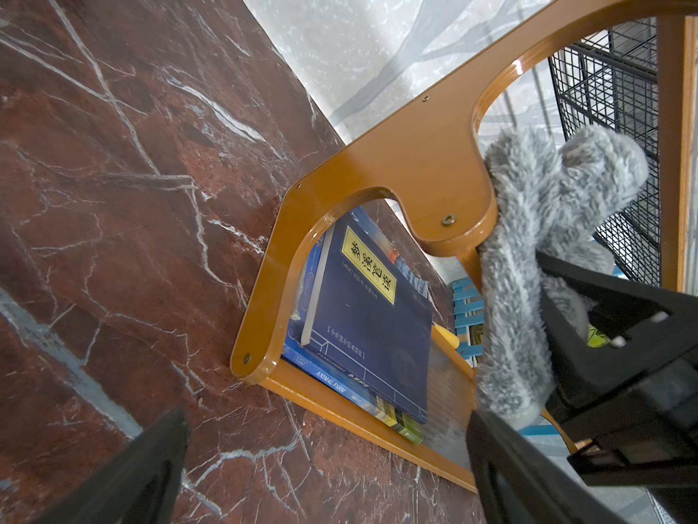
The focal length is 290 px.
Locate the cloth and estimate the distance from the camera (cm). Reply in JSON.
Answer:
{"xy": [545, 217], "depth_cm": 16.0}

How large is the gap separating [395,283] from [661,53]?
240 millimetres

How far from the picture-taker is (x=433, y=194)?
16.0 cm

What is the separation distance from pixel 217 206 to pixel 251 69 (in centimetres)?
18.9

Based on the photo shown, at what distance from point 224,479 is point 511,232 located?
0.201 m

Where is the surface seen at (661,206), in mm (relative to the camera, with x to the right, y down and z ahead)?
(281, -47, 288)

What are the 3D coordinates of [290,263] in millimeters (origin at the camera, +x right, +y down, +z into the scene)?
(-44, 1, 215)

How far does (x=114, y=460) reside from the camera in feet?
0.223

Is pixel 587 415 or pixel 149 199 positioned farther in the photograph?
pixel 149 199

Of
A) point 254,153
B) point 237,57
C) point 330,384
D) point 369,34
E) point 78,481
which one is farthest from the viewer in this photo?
point 369,34

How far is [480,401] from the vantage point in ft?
0.523

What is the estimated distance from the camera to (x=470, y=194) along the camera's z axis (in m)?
0.145

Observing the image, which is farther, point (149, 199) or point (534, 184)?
point (149, 199)

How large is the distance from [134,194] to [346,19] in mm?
366

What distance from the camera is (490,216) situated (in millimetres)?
137

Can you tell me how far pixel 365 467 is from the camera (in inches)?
10.81

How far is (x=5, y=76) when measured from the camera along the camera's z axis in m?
0.137

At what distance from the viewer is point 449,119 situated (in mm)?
189
